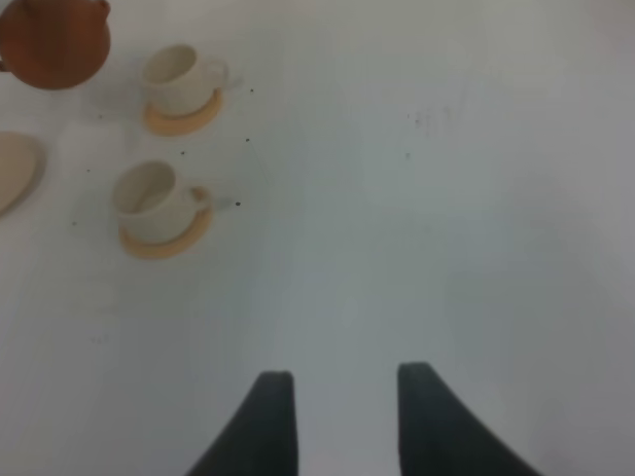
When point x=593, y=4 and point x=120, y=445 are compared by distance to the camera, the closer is point x=120, y=445.
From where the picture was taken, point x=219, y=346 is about 0.42 meters away.
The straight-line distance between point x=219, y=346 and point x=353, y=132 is 0.22 meters.
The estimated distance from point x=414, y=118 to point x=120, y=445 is 0.34 meters.
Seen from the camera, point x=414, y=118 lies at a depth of 0.53 meters.
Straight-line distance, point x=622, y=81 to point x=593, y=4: 0.11 meters.
